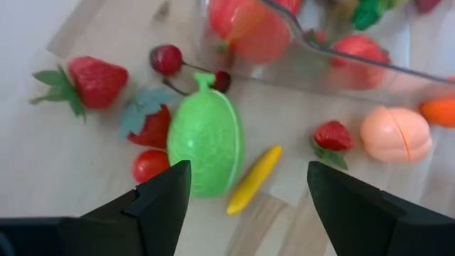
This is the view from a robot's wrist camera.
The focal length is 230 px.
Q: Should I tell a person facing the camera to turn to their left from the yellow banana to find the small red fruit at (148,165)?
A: no
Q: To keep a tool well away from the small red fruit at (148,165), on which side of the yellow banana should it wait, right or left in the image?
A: right
